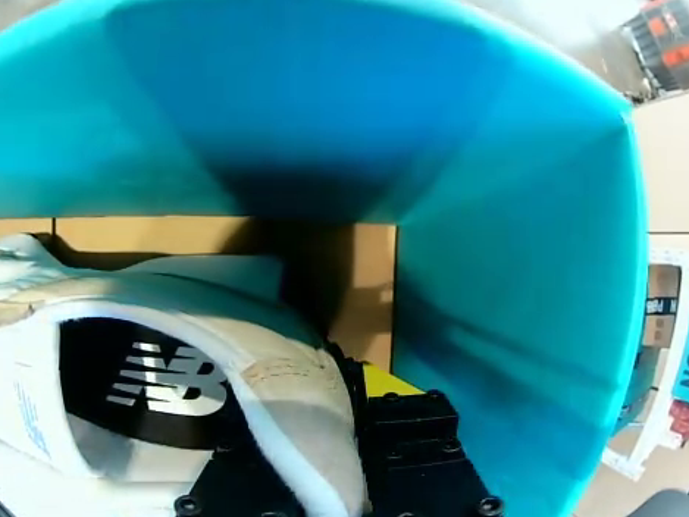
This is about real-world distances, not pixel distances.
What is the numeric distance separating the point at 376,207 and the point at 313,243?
0.046 m

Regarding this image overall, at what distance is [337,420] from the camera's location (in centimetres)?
7.0

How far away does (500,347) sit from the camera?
0.086m

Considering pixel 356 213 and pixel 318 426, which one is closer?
pixel 318 426

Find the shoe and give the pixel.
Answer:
(69, 357)

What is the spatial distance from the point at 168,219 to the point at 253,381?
11.6cm

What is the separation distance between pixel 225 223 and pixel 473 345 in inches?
5.06

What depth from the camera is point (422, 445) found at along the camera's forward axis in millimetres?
70

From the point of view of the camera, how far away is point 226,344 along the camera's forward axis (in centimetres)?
7.2

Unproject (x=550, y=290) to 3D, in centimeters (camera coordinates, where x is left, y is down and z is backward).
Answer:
(-5.2, 0.8, -6.6)

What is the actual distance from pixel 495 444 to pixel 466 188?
0.285ft

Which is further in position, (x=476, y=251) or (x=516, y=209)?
(x=476, y=251)

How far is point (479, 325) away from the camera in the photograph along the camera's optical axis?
0.097 m

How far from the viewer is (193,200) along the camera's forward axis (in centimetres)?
11.8

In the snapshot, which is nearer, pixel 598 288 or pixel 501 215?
pixel 598 288

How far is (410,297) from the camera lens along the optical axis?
0.505 feet

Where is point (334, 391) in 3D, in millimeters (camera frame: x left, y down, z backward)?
(3, 35, -77)

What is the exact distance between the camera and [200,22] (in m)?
0.028
